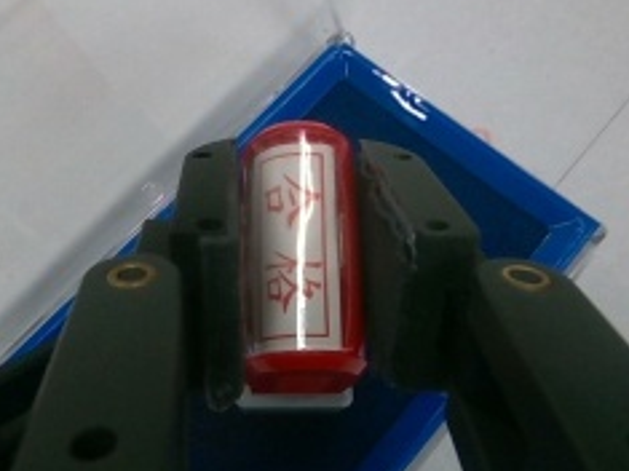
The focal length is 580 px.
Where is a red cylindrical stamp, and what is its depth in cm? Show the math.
Position in the image: (298, 159)
Endpoints: (299, 124), (307, 391)
Size in pixels = √((307 - 299)² + (391 - 124)²) = 267 px
Physical size ≈ 4.8 cm
Distance from the camera = focal length × physical size / size in pixels = 580 × 4.8 / 267 = 10.4 cm
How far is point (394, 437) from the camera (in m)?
0.13
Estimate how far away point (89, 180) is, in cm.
16.8
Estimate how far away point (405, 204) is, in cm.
8.9
